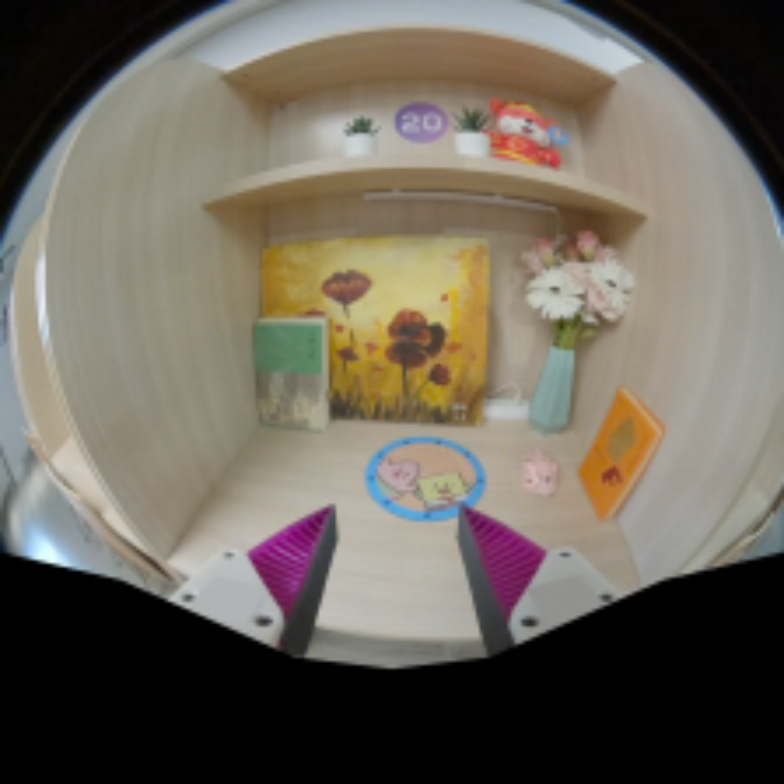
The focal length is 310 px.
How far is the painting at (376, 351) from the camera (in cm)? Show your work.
Real size ≈ 38.4 cm
Opposite edges: (376, 239), (376, 418)
Size in pixels = 418 − 239 = 179 px
Depth = focal length × real size / size in pixels = 310 × 38.4 / 179 = 66.5 cm
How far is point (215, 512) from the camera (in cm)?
44.0
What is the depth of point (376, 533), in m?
0.43
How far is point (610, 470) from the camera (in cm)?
39.5
